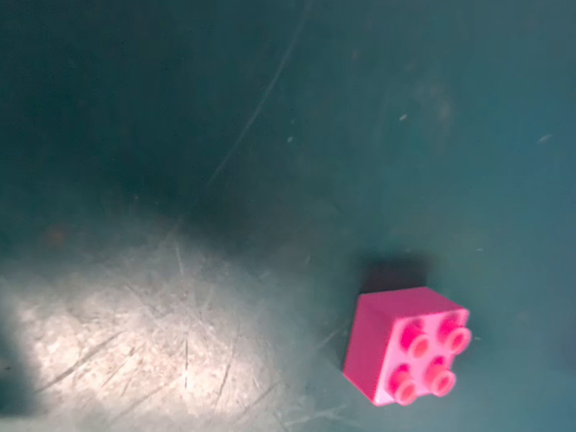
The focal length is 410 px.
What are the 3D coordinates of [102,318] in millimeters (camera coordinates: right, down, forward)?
(-49, 25, 100)

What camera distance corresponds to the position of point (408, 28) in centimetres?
12.1

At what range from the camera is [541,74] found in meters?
0.152

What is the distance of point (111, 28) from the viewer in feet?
0.281

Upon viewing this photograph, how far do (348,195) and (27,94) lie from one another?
87 mm

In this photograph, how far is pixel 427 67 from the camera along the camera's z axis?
128mm

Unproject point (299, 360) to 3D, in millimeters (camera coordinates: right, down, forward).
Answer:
(3, 47, 138)

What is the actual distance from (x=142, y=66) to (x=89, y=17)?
0.013 m

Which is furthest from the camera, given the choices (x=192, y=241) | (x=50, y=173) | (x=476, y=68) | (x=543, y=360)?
(x=543, y=360)

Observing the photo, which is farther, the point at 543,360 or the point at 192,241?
the point at 543,360

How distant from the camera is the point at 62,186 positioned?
0.087m

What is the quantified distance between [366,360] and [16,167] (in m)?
0.117

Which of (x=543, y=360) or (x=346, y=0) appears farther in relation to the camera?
(x=543, y=360)

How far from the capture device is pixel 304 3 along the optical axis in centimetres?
10.5

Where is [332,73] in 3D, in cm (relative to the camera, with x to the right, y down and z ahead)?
(1.0, -3.3, 11.4)

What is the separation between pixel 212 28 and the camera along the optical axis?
96 mm

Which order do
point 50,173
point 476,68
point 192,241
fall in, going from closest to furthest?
point 50,173, point 192,241, point 476,68

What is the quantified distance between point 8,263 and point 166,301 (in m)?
0.040

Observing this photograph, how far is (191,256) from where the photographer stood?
4.25 inches

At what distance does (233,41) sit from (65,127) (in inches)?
1.64

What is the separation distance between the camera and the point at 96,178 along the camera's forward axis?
9.1cm

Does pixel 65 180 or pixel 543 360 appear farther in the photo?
pixel 543 360

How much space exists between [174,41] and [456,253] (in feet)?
0.393
